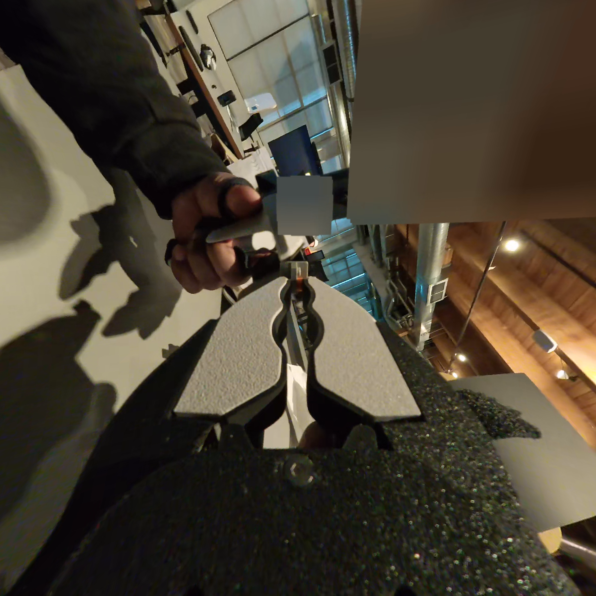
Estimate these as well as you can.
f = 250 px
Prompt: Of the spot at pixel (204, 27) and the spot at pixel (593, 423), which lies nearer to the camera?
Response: The closer one is the spot at pixel (593, 423).

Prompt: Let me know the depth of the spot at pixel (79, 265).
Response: The depth is 17.2 cm.

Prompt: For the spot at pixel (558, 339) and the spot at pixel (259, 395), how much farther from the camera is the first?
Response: 280.2 cm.

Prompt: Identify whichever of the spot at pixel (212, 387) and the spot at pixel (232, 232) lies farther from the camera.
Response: The spot at pixel (232, 232) is further away.

